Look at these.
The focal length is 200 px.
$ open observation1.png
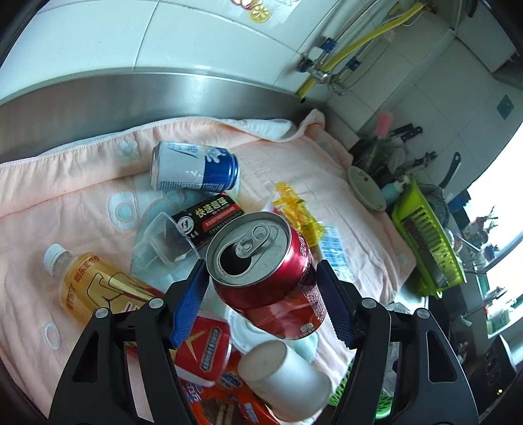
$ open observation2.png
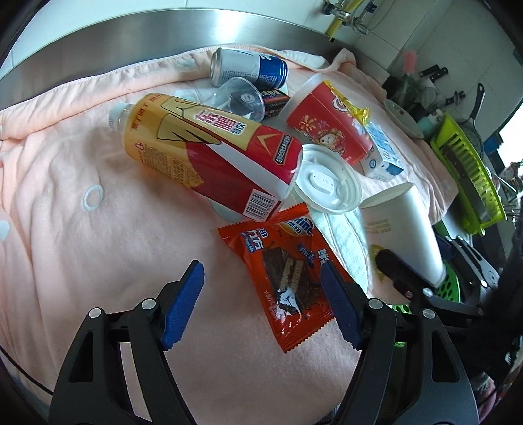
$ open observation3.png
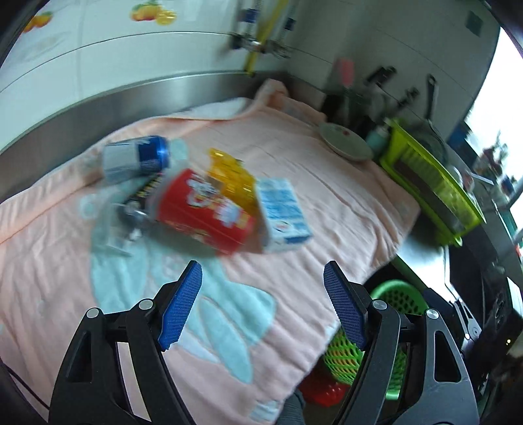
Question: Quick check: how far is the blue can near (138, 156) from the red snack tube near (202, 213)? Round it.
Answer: approx. 15 cm

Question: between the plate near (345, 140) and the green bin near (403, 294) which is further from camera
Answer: the plate

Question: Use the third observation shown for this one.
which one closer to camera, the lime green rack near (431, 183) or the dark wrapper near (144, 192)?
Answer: the dark wrapper

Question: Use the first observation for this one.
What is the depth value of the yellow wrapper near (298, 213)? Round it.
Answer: approx. 29 cm

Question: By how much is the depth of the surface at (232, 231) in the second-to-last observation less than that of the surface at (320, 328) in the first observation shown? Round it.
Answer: 9 cm

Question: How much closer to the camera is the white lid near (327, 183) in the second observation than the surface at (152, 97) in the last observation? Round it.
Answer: 9 cm

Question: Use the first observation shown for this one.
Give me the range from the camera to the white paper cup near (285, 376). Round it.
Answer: approx. 12 cm

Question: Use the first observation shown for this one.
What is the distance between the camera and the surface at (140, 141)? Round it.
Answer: approx. 24 cm

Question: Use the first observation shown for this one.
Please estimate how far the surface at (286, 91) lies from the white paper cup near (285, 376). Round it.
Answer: approx. 56 cm

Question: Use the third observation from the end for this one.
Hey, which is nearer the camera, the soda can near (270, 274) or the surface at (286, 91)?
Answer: the soda can near (270, 274)

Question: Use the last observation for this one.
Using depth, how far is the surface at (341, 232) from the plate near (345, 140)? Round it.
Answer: approx. 38 cm

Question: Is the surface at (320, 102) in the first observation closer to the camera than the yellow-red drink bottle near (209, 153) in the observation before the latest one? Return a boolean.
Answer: false

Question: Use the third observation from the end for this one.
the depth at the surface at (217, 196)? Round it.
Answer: approx. 27 cm

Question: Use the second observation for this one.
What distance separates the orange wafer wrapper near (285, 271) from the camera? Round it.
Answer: approx. 14 cm

